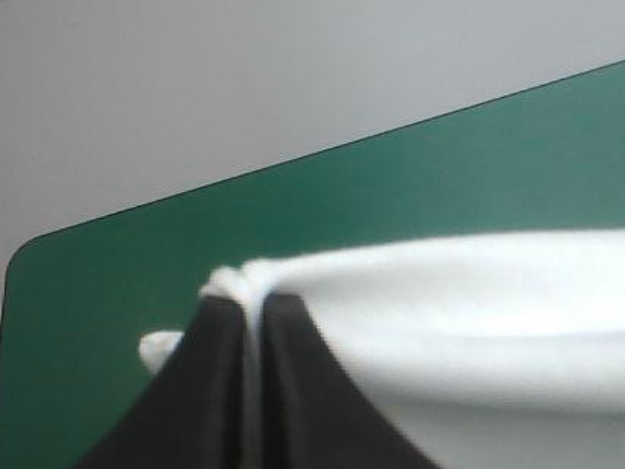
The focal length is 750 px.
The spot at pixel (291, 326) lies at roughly 11 cm from the camera.
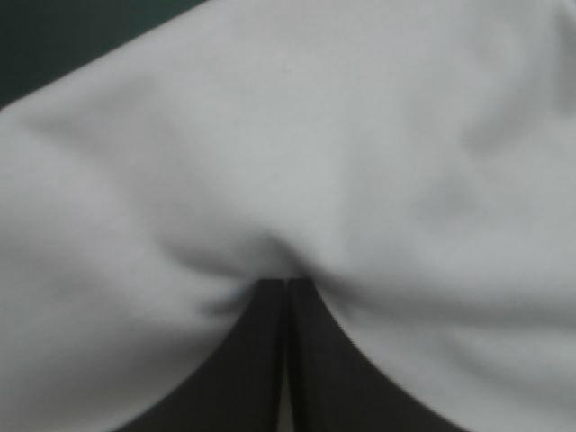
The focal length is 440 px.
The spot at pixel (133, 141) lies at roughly 11 cm from the camera.
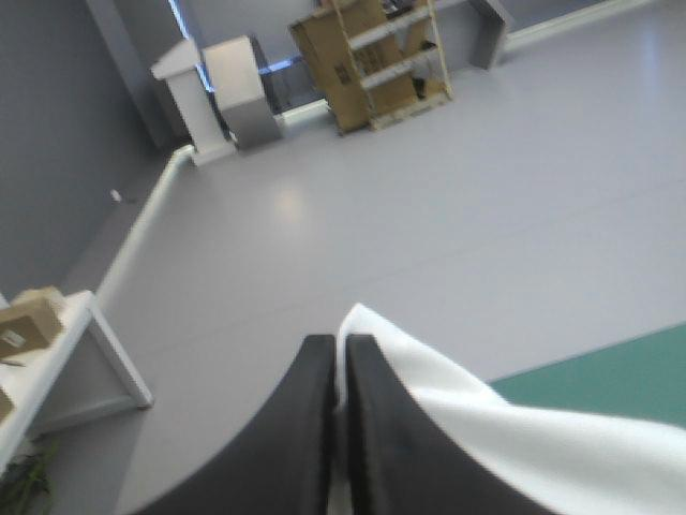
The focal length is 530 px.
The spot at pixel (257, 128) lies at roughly 495 cm from the camera.
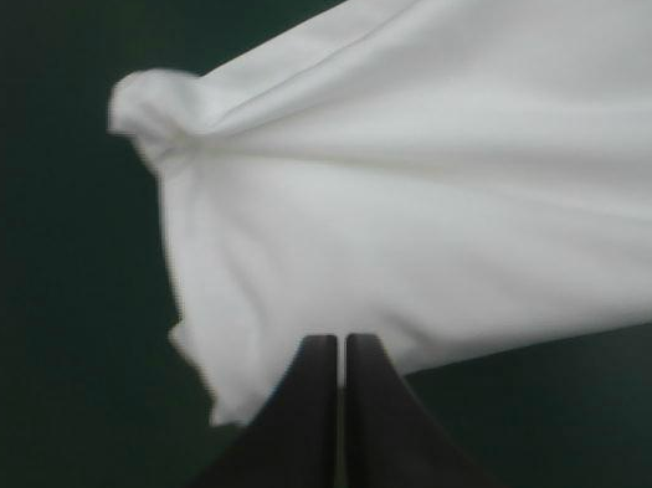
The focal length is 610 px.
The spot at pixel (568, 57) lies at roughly 22 cm from the camera.
